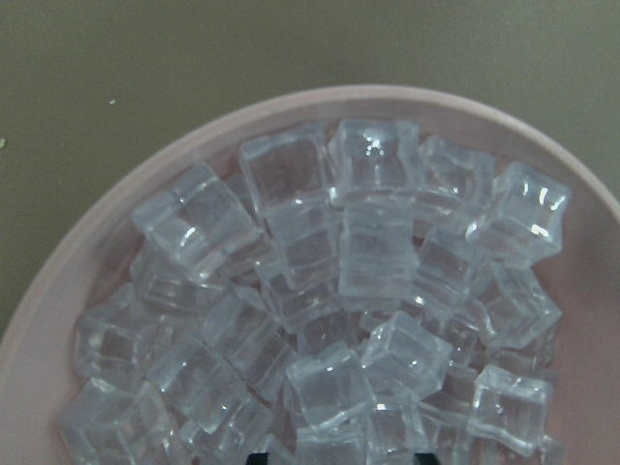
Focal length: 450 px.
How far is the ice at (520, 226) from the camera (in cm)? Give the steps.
True size ≈ 3.0 cm
Endpoints: (502, 259), (549, 177)
Apparent size = √((549 - 502)² + (259 - 177)²) = 95 px
Depth = focal length × true size / apparent size = 450 × 3.0 / 95 = 14.2 cm
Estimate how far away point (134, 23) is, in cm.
19.4
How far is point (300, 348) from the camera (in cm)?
15.7
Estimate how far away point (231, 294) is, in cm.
14.4
